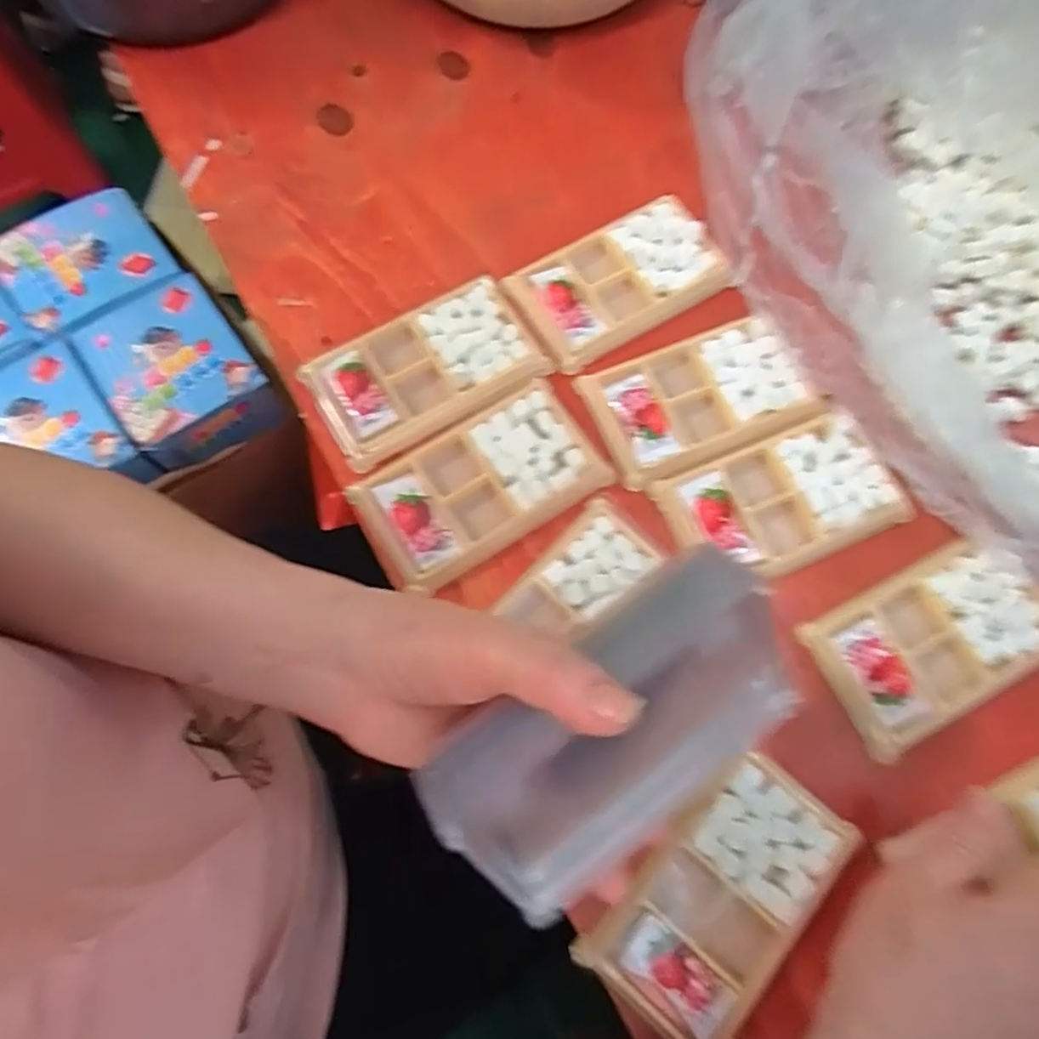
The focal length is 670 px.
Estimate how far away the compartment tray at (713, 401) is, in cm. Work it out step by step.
Edge pixels: (602, 437), (790, 356)
True span: about 12.8 cm
Span in pixels = sqrt((790 - 602)^2 + (437 - 356)^2) = 205 px
Distance = focal length * true span / span in pixels = 670 * 12.8 / 205 = 41.8 cm
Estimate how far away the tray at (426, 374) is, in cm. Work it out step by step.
Edge pixels: (325, 424), (519, 317)
True span: about 13.6 cm
Span in pixels = sqrt((519 - 325)^2 + (424 - 317)^2) = 222 px
Distance = focal length * true span / span in pixels = 670 * 13.6 / 222 = 41.0 cm
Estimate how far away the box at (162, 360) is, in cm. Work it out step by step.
Edge pixels: (132, 298), (225, 449)
True span: about 19.5 cm
Span in pixels = sqrt((225 - 132)^2 + (449 - 298)^2) = 177 px
Distance = focal length * true span / span in pixels = 670 * 19.5 / 177 = 73.8 cm
